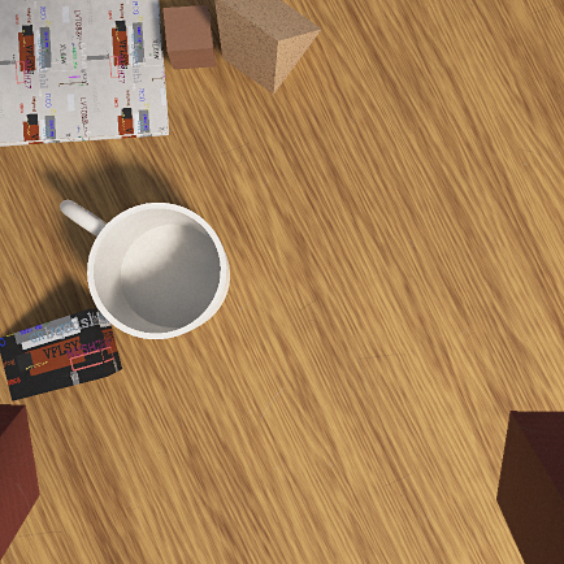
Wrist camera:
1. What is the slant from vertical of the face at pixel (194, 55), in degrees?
1
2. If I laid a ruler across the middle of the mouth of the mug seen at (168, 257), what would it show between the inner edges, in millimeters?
80
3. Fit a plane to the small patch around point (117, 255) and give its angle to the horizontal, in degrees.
88
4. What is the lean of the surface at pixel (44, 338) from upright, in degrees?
61
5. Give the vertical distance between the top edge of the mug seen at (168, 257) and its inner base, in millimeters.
69
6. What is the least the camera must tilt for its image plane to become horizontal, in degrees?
3
